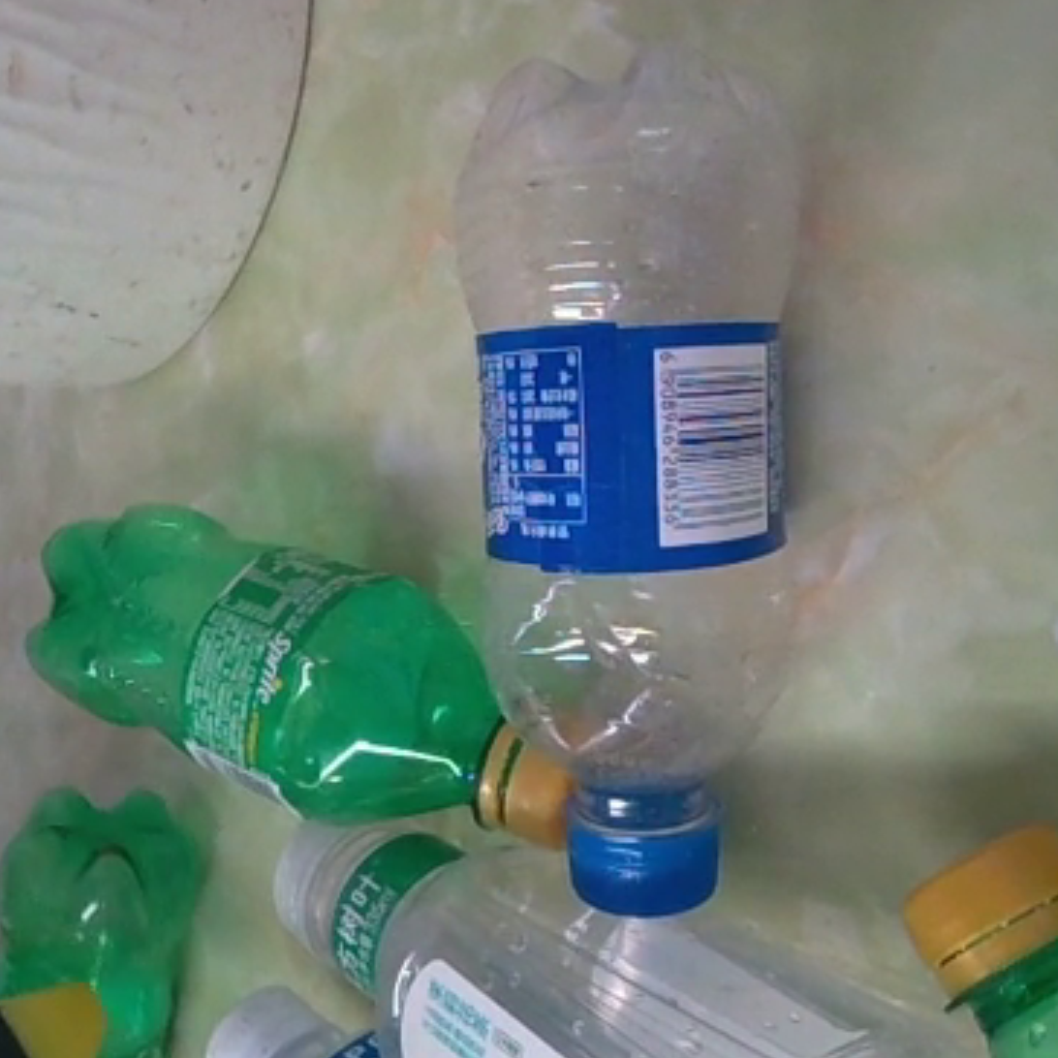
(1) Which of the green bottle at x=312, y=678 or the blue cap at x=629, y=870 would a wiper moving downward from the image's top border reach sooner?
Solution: the green bottle
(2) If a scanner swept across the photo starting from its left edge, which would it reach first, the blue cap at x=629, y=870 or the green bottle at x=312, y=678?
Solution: the green bottle
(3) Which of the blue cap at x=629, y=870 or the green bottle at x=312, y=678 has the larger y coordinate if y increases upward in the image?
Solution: the green bottle
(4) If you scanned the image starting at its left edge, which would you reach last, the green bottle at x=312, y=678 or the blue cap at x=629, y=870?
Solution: the blue cap
